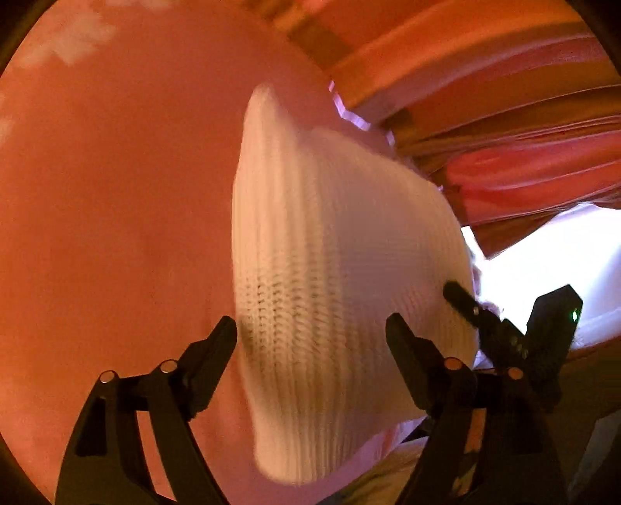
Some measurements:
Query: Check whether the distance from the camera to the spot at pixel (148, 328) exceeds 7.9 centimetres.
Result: yes
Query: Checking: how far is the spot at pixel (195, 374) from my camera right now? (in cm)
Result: 7.2 centimetres
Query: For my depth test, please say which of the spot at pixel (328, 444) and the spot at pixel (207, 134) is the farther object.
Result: the spot at pixel (207, 134)
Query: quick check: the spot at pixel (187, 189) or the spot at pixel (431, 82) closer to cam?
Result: the spot at pixel (187, 189)
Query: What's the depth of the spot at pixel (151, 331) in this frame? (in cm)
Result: 13.8 centimetres
